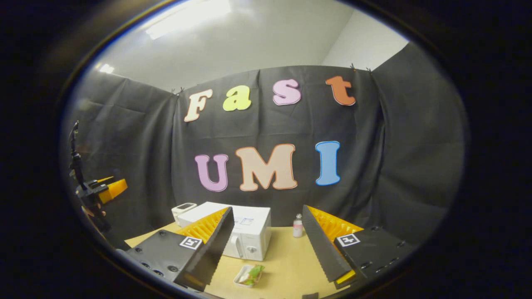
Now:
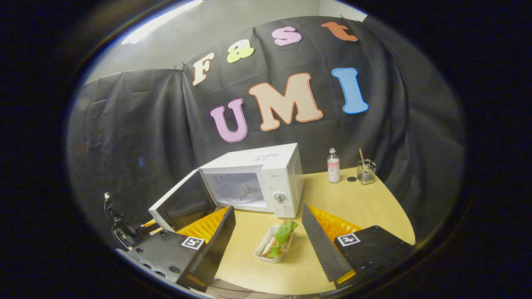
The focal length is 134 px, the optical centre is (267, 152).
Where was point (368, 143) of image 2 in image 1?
[333, 207]
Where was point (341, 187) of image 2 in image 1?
[302, 241]
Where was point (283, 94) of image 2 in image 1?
[266, 162]
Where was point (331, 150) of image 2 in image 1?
[298, 215]
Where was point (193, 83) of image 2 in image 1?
[185, 118]
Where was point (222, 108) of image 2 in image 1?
[207, 157]
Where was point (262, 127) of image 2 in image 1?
[242, 187]
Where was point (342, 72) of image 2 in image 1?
[325, 146]
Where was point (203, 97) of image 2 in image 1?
[191, 138]
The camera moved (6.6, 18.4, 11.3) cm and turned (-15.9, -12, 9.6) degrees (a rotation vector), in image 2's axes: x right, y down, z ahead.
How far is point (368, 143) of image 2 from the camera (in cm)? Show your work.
Same point in image 1: (333, 207)
Lens distortion: too large to triangulate
Depth by eye ~ 59.4 cm
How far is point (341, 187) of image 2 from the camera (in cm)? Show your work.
Same point in image 1: (302, 241)
Lens distortion: too large to triangulate
Depth by eye ~ 54.1 cm
